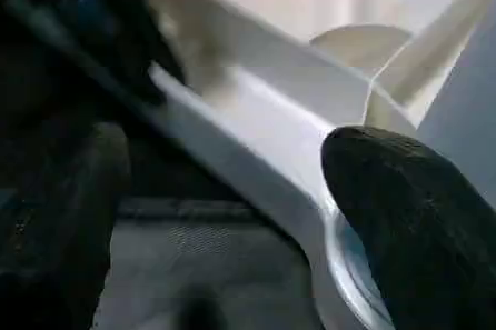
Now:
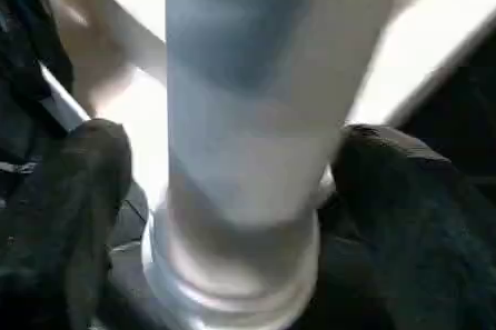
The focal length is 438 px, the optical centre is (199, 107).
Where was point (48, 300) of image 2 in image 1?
on the gripper
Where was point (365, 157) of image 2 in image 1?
on the gripper
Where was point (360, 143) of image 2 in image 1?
on the gripper
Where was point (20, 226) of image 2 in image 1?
on the gripper
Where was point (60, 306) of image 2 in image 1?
on the gripper
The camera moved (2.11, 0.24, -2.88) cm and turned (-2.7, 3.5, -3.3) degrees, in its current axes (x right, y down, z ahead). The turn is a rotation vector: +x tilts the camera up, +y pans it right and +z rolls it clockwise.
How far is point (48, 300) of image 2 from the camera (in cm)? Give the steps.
Match in image 1: it moves with the camera, so can't triangulate
Depth ~ 5.7 cm
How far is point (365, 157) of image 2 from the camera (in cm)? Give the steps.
Match in image 1: it moves with the camera, so can't triangulate
Depth ~ 8.7 cm
